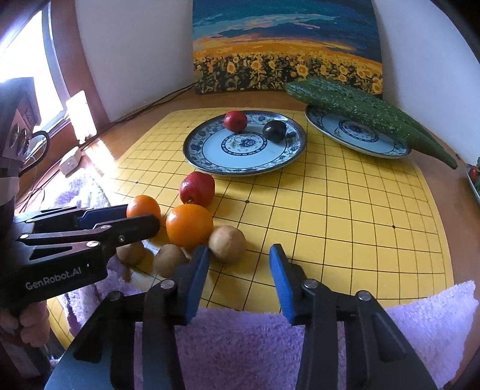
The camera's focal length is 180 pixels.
1. A robot ignoring depth compares the image sizes of the sunflower painting located at (x=264, y=45) and the tan round fruit located at (x=227, y=243). Would it overestimate or underestimate the true size of the sunflower painting located at (x=264, y=45) relative to the tan round fruit located at (x=227, y=243)?
(a) underestimate (b) overestimate
a
2. If a background remover erased everything farther away than the nearer of the tan round fruit located at (x=227, y=243) and the sunflower painting located at (x=264, y=45), would the tan round fruit located at (x=227, y=243) survive?
(a) no (b) yes
b
3. Looking from the bottom of the picture upward, is the sunflower painting located at (x=264, y=45) seen earlier than the tan round fruit located at (x=227, y=243)?
(a) yes (b) no
b
